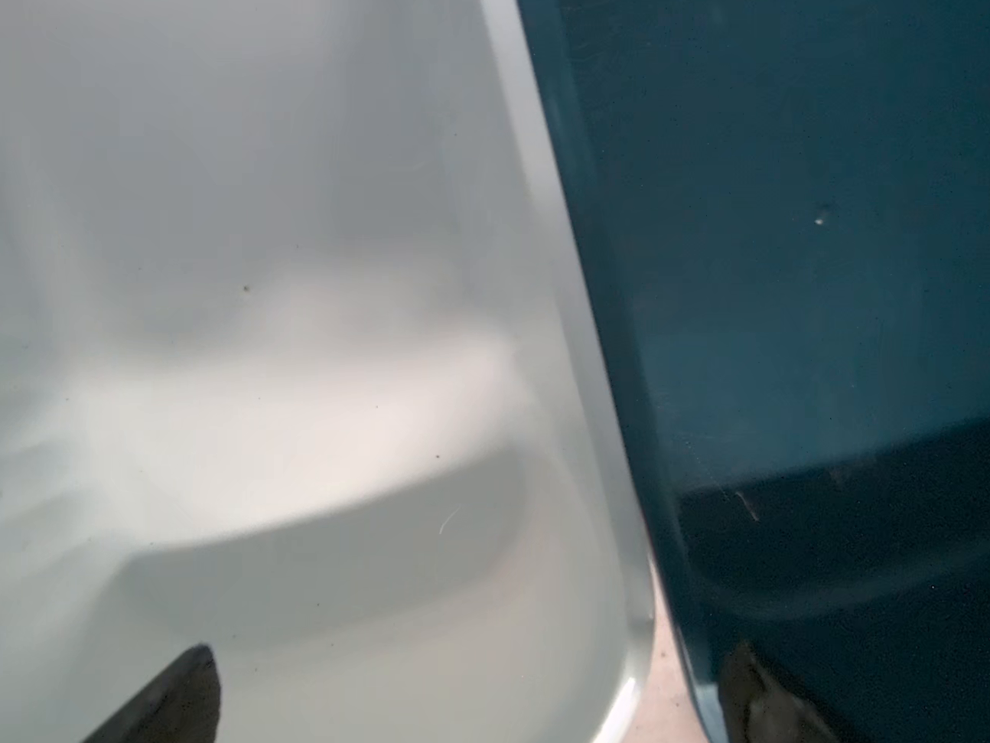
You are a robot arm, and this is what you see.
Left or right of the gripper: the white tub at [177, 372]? left
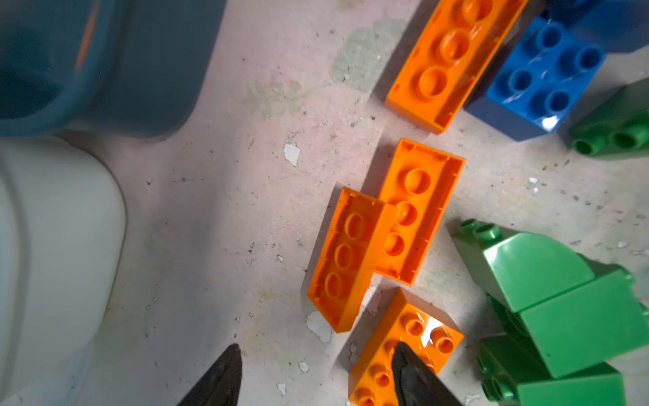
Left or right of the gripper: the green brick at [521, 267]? right
